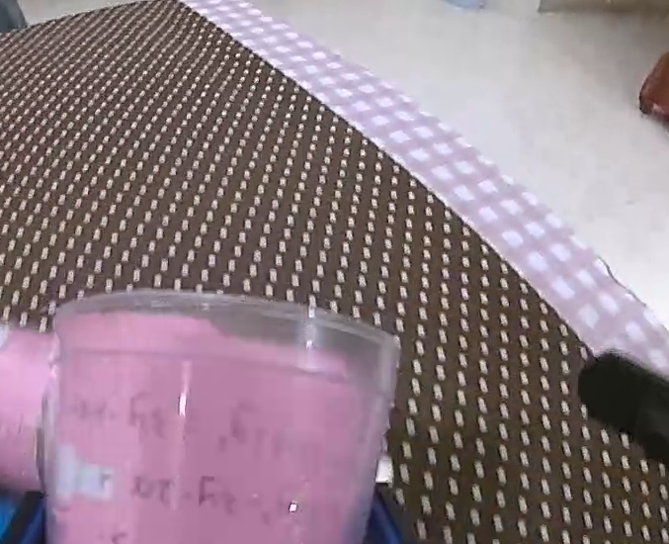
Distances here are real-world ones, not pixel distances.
How far does the point at x=431, y=105 sit from the point at x=655, y=416? Roughly is fine. Use a full sentence.
distance from the point at x=655, y=416 to the point at x=431, y=105 is roughly 7 ft

Range to the point at x=431, y=105? Roughly is fine. Use a full sentence.
In camera coordinates, the point at x=431, y=105 has a depth of 7 ft.

depth from camera for the point at x=648, y=172
Roughly is fine. Use a full sentence.
The point at x=648, y=172 lies at roughly 7 ft from the camera.

So how far away from us is the point at x=582, y=190 in this picture? Roughly is fine. Use a full sentence.
By my estimate, the point at x=582, y=190 is 6 ft from the camera.

Estimate how far from the lens the point at x=545, y=63 is. Roughly is fine. Use a full sentence.
The camera depth at the point at x=545, y=63 is 8 ft.

Based on this photo, what's the distance between the point at x=262, y=156 and the point at x=545, y=63? Roughly is fine. Use a full sentence.
Measured in 3D, the distance from the point at x=262, y=156 to the point at x=545, y=63 is 8 ft.

Please report the distance between the lens and the point at x=450, y=52. Roughly is fine. Use a full sentence.
In this image, the depth of the point at x=450, y=52 is roughly 8 ft.

When you look at this picture and think about how far things are from the camera, which would you say is nearer, the point at x=655, y=416 or the point at x=262, y=156? Use a full sentence.
Looking at the point at x=655, y=416 and the point at x=262, y=156, what sits nearer the lens is the point at x=655, y=416.

